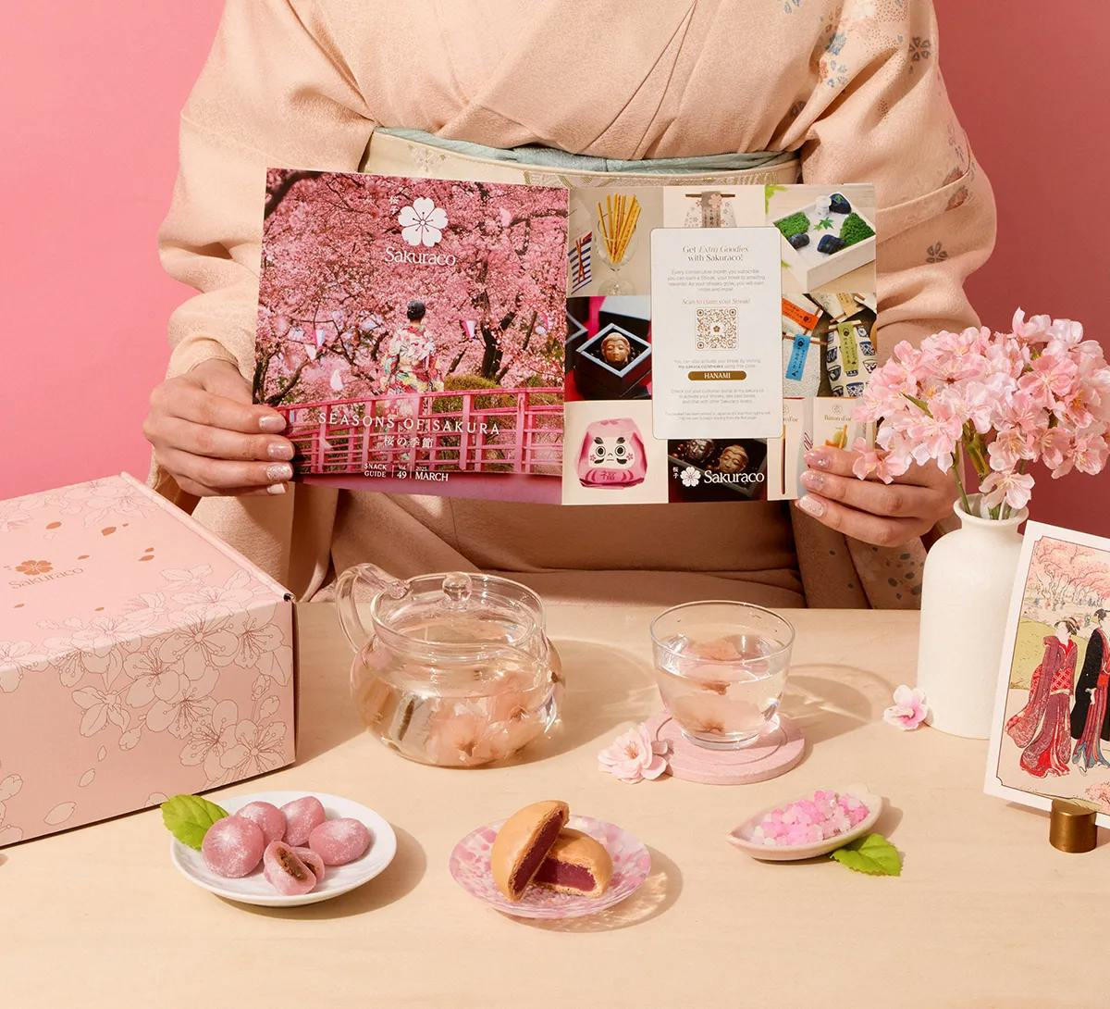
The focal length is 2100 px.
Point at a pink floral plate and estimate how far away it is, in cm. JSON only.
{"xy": [543, 897], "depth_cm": 107.9}
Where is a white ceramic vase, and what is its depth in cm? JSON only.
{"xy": [966, 619], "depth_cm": 123.8}
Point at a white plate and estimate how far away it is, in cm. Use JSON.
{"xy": [259, 880], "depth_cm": 108.8}
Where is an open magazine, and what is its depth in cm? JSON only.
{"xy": [565, 333], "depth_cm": 139.3}
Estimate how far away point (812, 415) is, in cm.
139.5
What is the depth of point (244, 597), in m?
1.177
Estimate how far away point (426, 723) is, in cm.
119.4
